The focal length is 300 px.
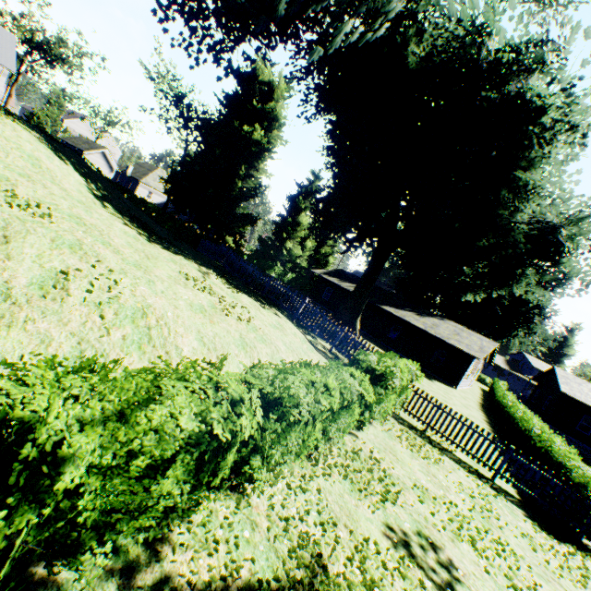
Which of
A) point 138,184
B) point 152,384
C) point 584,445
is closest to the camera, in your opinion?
point 152,384

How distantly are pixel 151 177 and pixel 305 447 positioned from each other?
67630 millimetres

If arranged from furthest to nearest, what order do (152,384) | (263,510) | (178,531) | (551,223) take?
(551,223) → (263,510) → (178,531) → (152,384)

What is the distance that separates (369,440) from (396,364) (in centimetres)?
250

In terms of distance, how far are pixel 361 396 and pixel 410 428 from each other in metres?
5.58

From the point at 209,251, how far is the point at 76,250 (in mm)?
18542

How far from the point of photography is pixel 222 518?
405 cm

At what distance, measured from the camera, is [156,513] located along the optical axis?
304 centimetres

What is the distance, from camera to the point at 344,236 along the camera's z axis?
33719 mm

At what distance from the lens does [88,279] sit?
18.7 ft

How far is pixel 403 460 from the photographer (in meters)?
8.44

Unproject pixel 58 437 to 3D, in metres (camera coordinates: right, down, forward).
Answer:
(-1.59, 0.95, 1.99)

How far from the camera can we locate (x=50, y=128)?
232ft

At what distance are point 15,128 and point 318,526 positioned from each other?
14881mm

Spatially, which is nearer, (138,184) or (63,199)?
(63,199)

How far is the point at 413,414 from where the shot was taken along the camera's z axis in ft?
39.3

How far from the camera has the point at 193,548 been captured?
3.52 meters

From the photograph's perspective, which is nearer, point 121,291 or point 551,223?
point 121,291

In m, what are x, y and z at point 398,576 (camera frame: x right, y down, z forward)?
(1.59, 4.35, 4.57)

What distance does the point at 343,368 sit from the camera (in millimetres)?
7441

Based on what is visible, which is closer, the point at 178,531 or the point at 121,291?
the point at 178,531

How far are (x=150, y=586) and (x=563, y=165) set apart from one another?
25.8m

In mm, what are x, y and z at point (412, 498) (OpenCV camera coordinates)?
(2705, 4694, 6844)
